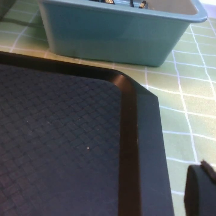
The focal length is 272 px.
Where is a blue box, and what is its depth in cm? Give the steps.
Position in the image: (117, 36)
Edge pixels: (46, 33), (183, 33)
Size in pixels = 183 - 46 = 137 px
Physical size: about 17.9 cm
Distance = focal length * physical size / size in pixels = 272 * 17.9 / 137 = 35.5 cm
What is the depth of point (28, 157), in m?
0.248
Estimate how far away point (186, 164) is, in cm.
27.3
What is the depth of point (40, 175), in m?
0.236
